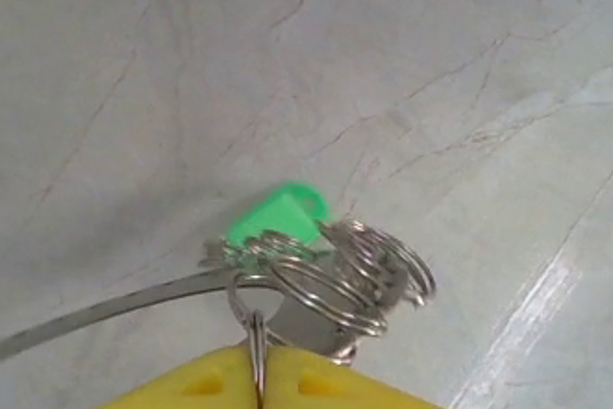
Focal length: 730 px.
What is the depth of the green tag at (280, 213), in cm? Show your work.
True size: about 3.3 cm
Opposite edges: (242, 214), (330, 212)
Size in the image = sqrt((330 - 242)^2 + (214 - 212)^2) = 88 px
Distance = focal length * true size / size in the image = 730 * 3.3 / 88 = 27.4 cm
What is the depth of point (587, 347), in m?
0.28
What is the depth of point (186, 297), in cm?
25.6
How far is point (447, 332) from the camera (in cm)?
26.8
